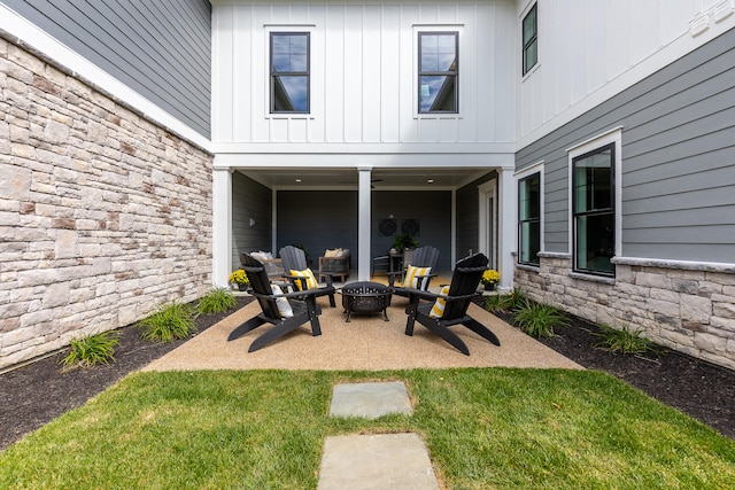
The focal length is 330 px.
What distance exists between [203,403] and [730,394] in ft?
12.5

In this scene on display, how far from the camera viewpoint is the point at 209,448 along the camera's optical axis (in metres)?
1.80

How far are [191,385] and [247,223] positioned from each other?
6.30 m

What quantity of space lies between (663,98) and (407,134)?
13.3 feet

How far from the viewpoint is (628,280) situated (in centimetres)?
378

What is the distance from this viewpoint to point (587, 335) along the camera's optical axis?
3.89m

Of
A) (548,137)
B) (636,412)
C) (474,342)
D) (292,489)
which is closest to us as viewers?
(292,489)

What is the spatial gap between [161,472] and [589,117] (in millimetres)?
5703

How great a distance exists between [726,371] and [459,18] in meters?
6.85

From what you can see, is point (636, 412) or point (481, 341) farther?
point (481, 341)

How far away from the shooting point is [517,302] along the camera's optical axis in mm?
5559

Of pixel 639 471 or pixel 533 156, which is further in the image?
pixel 533 156

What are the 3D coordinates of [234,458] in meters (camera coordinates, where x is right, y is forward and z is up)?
(-0.69, 1.71, -1.12)

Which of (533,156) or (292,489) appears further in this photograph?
(533,156)

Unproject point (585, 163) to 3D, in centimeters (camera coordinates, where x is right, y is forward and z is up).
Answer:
(305, 459, 114)

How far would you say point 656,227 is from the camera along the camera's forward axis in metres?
3.46

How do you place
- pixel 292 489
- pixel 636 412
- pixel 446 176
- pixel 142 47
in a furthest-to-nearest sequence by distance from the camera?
1. pixel 446 176
2. pixel 142 47
3. pixel 636 412
4. pixel 292 489

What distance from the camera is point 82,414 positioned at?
216 centimetres

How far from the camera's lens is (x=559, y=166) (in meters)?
5.14

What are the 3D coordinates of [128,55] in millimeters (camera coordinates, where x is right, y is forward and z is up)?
(-3142, 4297, 2487)

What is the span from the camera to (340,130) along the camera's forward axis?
21.8 ft

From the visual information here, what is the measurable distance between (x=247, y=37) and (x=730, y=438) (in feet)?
27.4

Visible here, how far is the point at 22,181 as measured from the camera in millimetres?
2988
